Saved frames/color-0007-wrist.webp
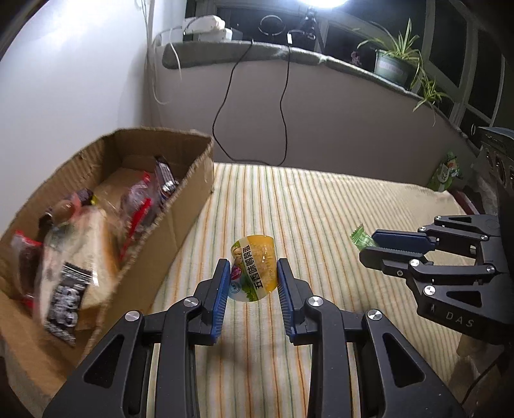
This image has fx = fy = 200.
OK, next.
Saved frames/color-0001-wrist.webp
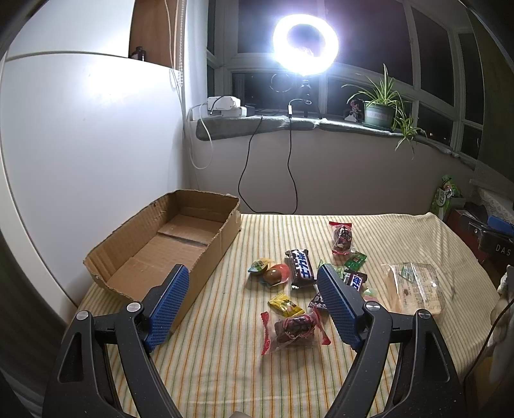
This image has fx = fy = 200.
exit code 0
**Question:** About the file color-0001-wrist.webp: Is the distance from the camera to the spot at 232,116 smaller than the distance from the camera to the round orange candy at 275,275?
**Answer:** no

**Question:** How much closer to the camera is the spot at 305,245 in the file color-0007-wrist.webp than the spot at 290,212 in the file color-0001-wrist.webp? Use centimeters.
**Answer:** 59.1 cm

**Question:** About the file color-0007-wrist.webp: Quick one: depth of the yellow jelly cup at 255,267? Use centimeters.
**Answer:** 11.5 cm

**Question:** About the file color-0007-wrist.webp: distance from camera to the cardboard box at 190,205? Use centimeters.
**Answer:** 15.9 cm

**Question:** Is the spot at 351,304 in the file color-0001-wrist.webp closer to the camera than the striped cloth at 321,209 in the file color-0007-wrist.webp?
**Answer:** yes

